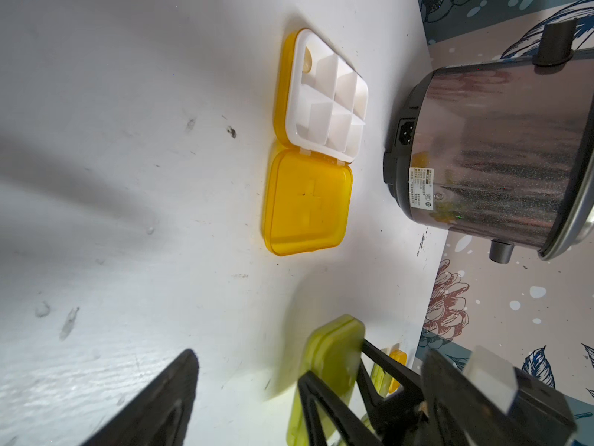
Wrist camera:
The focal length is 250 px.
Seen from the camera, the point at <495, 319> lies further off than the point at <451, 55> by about 28.7 cm.
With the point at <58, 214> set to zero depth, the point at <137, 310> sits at 2.8 cm.
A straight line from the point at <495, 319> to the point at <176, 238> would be 84.8 cm long.
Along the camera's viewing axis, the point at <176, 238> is 13.3 cm out.
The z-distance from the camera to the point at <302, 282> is 22.6 cm.
